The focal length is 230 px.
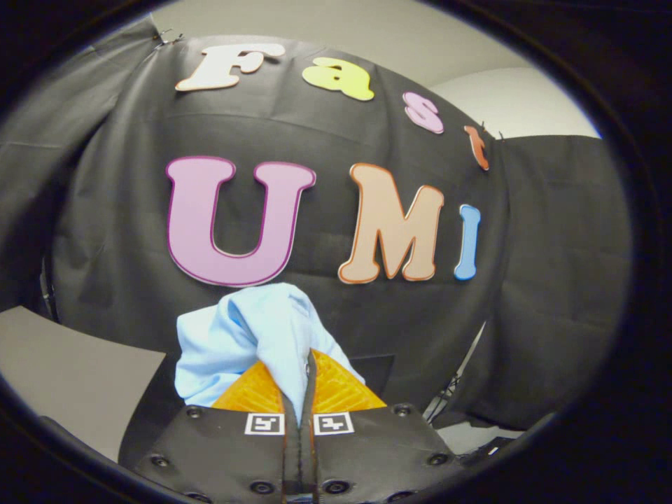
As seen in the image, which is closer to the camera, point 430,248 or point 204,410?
point 204,410

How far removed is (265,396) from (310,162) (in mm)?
473

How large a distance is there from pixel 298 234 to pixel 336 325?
0.857ft

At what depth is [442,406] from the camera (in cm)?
93.6

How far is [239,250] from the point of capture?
0.417 metres

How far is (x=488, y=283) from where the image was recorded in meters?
0.794

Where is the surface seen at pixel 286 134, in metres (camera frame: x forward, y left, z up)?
(0.430, 0.097, 0.297)

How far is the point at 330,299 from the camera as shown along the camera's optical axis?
1.634 feet

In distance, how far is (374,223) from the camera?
19.48 inches

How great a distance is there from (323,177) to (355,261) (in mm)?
213

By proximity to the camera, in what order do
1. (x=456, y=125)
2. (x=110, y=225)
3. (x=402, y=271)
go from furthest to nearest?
(x=456, y=125) → (x=402, y=271) → (x=110, y=225)

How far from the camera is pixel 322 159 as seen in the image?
461 millimetres

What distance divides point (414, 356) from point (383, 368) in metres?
0.371

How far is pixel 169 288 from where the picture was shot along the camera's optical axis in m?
0.379

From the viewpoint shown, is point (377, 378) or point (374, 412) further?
point (377, 378)

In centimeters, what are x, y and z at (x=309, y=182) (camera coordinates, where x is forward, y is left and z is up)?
(43.8, 4.9, 16.0)

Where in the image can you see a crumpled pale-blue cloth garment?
(258, 336)

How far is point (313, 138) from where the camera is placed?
0.454 m
